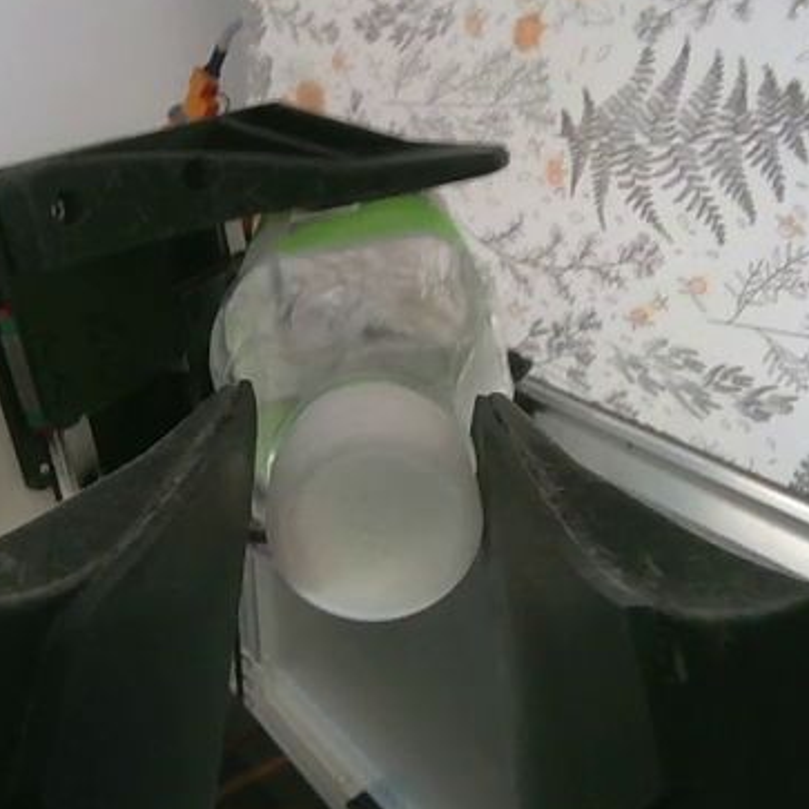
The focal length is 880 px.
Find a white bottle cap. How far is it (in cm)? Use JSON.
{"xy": [375, 504], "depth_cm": 12.8}
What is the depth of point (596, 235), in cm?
49.4
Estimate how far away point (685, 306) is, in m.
0.456
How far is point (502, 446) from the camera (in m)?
0.113
